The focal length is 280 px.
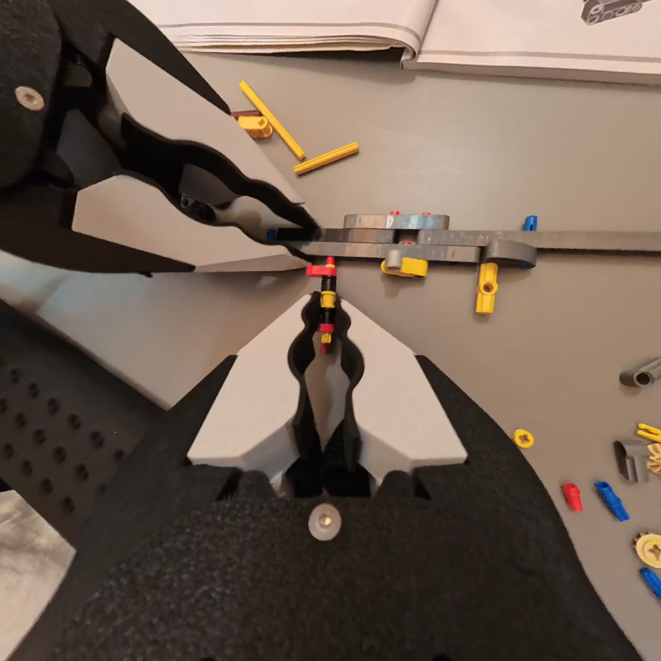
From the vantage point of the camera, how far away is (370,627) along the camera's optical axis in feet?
0.127

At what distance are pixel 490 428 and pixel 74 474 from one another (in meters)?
0.233

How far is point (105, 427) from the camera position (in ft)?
0.556

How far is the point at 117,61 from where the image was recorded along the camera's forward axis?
0.311ft

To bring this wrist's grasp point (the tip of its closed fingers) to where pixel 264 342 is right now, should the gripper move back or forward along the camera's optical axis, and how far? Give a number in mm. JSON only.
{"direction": "back", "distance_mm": 50}

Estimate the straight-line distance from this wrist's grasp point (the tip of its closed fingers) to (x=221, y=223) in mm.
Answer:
64

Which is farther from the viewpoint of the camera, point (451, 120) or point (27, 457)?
point (27, 457)

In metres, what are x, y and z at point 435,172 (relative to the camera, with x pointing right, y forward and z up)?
(0.056, 0.149, 0.085)

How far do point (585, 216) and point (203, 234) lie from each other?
0.174 m

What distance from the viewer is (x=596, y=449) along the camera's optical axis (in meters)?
0.123

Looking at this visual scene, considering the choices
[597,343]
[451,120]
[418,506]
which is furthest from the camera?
[451,120]

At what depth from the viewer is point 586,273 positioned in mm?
129

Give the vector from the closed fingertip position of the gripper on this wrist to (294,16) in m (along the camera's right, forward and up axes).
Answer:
(-0.021, 0.013, 0.172)

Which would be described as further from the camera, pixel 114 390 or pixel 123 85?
pixel 114 390

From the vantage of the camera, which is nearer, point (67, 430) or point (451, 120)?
point (451, 120)

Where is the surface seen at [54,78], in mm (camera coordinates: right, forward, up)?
(-85, 85, 77)

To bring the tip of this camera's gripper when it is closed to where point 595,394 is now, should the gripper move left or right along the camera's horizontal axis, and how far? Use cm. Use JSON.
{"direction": "right", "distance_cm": 12.0}

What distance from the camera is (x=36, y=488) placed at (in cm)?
18.0

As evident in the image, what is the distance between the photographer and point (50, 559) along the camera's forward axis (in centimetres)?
17.0

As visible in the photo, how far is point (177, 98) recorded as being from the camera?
106mm

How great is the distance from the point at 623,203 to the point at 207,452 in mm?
194

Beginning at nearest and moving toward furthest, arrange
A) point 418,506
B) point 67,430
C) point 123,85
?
point 418,506 → point 123,85 → point 67,430

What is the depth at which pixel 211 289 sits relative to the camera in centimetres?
18.1

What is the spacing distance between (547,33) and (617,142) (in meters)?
0.064

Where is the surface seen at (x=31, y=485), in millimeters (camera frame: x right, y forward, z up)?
(-195, 181, -101)

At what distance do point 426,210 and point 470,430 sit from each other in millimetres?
121

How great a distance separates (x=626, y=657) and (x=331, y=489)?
4.96 inches
